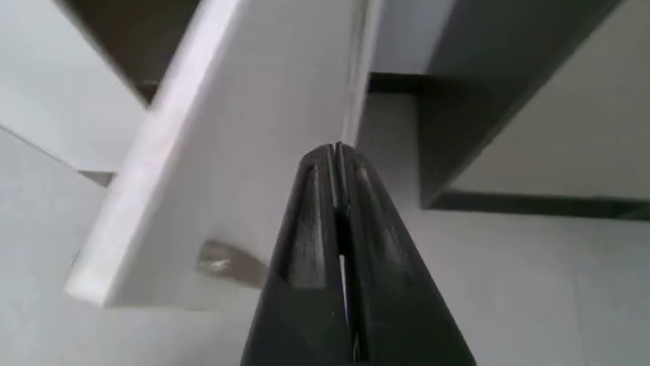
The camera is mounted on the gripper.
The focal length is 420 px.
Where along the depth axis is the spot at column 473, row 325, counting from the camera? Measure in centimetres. Somewhere near 91.9 centimetres.
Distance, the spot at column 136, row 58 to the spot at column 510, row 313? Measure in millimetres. They're about 893 millimetres apart.
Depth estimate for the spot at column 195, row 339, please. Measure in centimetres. Depth: 90.6 centimetres.
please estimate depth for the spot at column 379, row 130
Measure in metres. Approximately 1.034 metres.
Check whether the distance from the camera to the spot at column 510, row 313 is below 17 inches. No.
